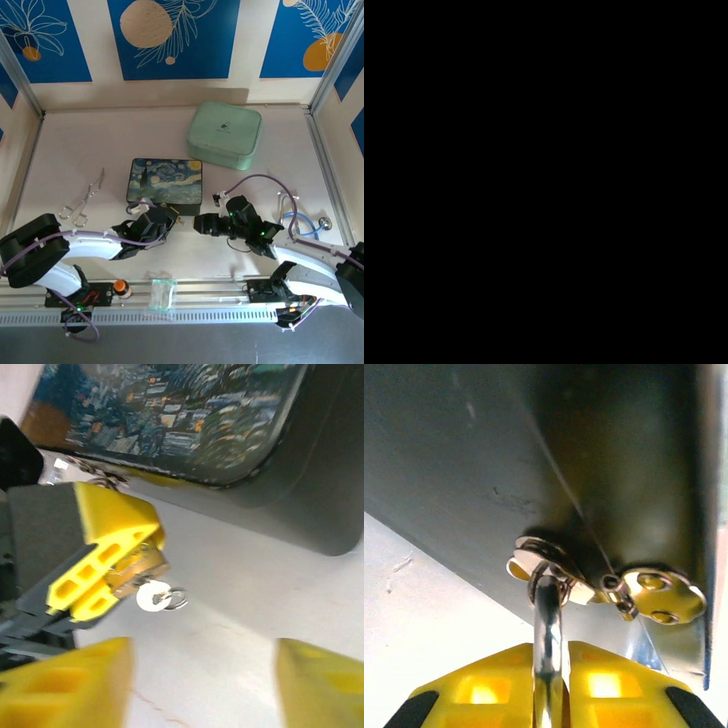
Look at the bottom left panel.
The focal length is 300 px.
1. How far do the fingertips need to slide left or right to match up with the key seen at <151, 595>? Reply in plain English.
From here, 2.5 cm to the left.
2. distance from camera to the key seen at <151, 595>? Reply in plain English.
That's 14.5 cm.
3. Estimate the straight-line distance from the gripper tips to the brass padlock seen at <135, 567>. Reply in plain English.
Roughly 6.1 cm.
